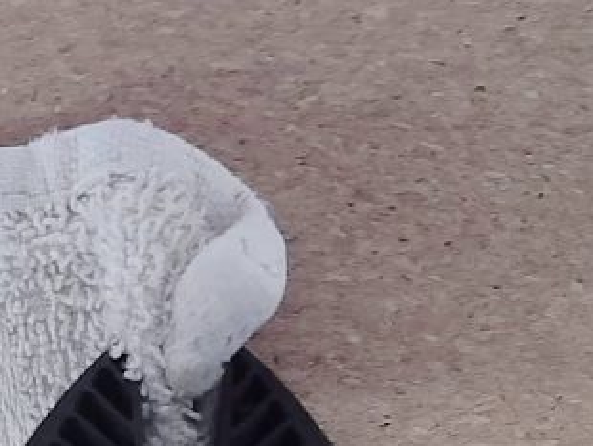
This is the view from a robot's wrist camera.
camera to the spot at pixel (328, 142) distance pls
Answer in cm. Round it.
13 cm.
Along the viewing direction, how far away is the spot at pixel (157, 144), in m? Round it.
0.13 m.
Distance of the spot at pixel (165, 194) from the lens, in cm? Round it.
13 cm.
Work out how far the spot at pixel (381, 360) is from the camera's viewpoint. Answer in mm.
130 mm.
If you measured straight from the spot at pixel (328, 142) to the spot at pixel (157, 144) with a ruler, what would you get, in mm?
22 mm.
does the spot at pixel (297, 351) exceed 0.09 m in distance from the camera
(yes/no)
Yes.
